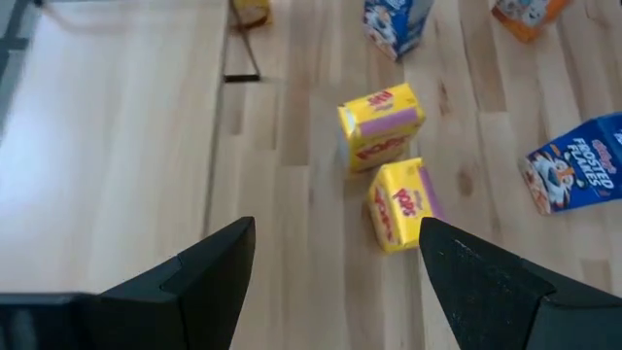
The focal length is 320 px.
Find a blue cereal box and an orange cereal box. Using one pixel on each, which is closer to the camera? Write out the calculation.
Blue cereal box: at (570, 170), depth: about 31.8 cm
Orange cereal box: at (523, 15), depth: about 42.0 cm
Depths: 31.8 < 42.0
Closer: blue cereal box
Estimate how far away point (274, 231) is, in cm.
39.1
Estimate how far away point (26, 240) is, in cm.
25.1
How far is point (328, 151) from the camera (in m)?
0.42
